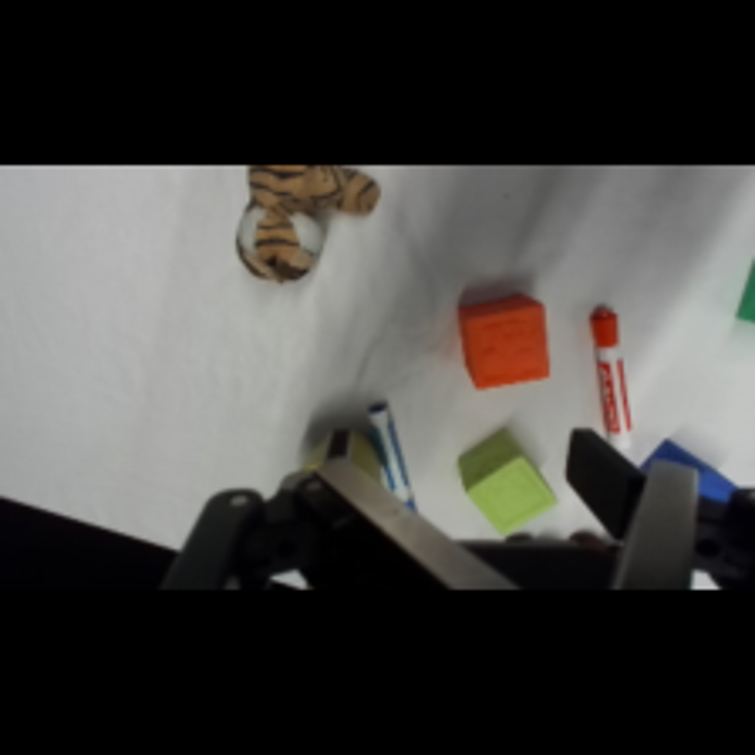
If the yellow-green cube at (500, 476) slid steadily rightward across the picture while the striped tiger toy stayed put, would their side-to-side gap shrink at first?
no
To move the yellow-green cube at (500, 476) onto the spot of the striped tiger toy by the shortest path, which way does it go in the image, right or left?
left
A scan reads the image's pixels row by row starting from the bottom. Which does it reach first, the striped tiger toy or the yellow-green cube at (500, 476)?
the yellow-green cube
